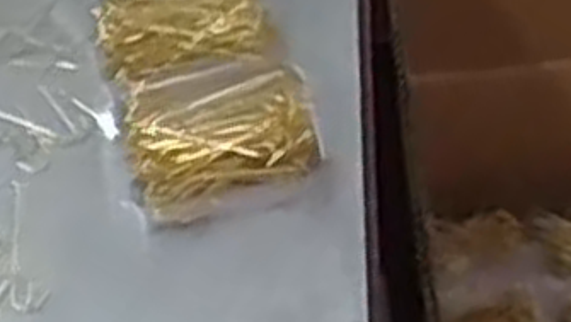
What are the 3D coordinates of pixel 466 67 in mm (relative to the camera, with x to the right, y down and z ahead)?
(128, -66, 867)

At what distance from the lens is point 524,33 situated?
0.826 metres

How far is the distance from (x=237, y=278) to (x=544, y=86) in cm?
44.4

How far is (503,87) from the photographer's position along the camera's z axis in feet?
2.792

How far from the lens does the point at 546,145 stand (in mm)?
903

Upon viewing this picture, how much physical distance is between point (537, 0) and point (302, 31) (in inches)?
13.09

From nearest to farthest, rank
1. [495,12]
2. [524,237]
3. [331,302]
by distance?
[331,302]
[495,12]
[524,237]

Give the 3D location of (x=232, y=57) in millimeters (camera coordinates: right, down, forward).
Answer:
(-22, -43, 507)

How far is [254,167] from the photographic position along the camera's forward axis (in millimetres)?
472

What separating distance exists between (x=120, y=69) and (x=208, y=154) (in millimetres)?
66

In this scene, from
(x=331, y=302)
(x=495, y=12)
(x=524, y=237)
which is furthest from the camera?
(x=524, y=237)

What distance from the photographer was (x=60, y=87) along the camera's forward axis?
0.520 metres

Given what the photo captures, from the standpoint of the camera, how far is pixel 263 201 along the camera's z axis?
47.1 centimetres

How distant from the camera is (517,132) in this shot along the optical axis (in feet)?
2.899

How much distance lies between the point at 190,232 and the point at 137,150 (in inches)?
1.65

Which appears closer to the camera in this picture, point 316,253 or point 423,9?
point 316,253

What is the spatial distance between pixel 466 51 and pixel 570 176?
0.482 feet

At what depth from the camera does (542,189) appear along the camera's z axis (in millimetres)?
935

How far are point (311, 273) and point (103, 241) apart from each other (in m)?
0.080

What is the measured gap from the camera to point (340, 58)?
511 millimetres

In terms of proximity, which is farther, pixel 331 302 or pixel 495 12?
pixel 495 12

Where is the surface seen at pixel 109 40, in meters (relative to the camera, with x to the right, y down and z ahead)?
(-0.074, -0.051, 0.519)

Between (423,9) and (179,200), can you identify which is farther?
(423,9)
